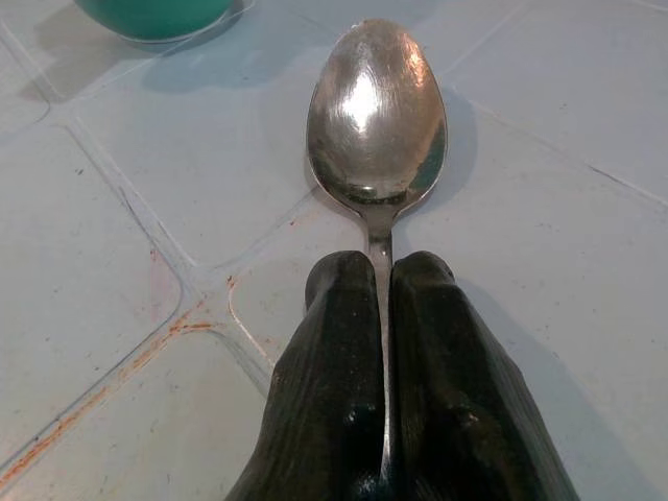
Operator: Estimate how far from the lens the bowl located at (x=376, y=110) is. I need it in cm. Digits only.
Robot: 11.8
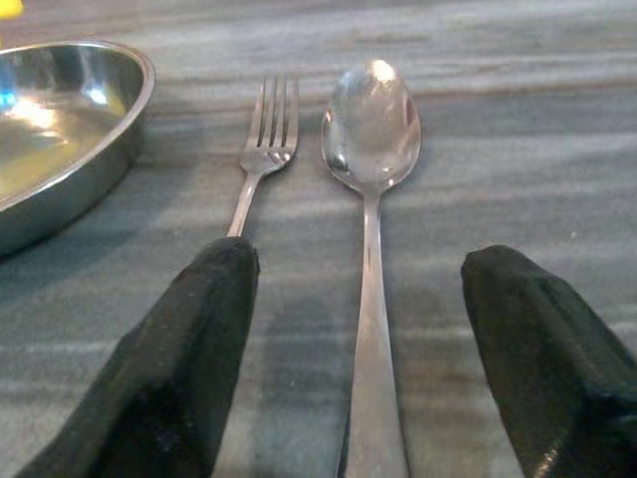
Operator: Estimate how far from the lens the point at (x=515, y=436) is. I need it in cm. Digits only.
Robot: 7.5
